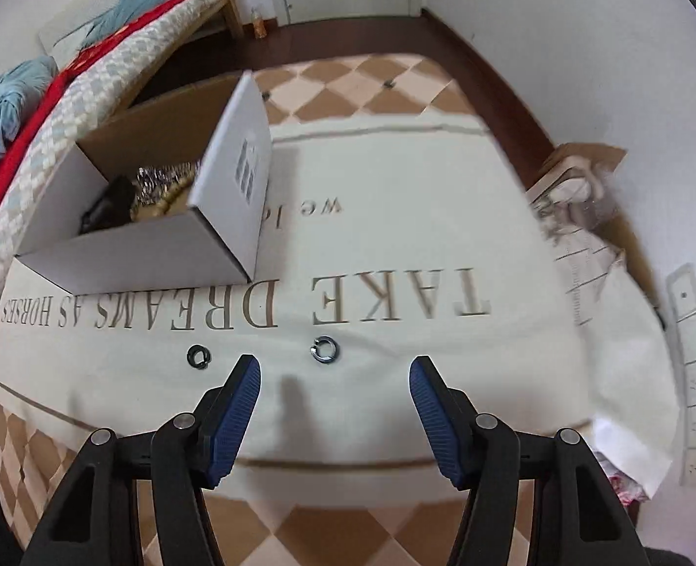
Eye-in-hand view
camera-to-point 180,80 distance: 47.5 inches
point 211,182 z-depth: 4.5 inches
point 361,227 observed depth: 7.1 inches
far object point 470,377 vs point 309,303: point 309,303
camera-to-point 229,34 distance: 54.5 inches
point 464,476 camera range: 2.3 inches
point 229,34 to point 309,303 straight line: 86.6 inches
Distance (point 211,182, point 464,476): 5.4 inches
